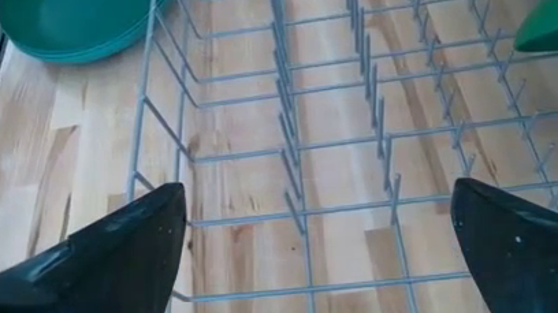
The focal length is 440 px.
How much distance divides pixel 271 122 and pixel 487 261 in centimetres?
41.0

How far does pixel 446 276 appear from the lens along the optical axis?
1.274 feet

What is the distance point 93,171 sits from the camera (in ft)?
1.642

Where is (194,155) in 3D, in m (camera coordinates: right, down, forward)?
(-0.093, -0.002, 0.492)

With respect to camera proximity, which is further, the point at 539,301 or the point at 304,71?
the point at 304,71

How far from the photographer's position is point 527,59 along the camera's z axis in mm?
473

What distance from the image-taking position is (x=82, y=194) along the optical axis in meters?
0.490

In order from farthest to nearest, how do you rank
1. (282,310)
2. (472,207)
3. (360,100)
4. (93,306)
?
(360,100), (282,310), (472,207), (93,306)

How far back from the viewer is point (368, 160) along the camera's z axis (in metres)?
0.454

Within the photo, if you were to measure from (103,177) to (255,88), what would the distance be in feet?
0.653

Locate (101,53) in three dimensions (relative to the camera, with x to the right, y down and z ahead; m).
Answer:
(-0.221, -0.128, 0.543)

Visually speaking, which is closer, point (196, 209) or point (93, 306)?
point (93, 306)

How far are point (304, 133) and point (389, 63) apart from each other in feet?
0.424

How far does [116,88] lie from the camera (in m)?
0.552

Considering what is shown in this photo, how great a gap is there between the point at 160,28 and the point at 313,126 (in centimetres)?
26.7

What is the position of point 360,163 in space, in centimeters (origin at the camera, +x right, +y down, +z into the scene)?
(8.2, 0.6, 45.5)

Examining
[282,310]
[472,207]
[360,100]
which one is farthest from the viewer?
[360,100]

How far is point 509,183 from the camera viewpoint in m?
0.418

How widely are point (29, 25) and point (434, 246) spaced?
23.05 inches

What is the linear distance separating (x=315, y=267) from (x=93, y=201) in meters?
0.249

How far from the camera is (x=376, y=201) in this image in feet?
1.421

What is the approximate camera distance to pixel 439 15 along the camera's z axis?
20.55 inches

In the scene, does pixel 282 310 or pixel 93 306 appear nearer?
pixel 93 306
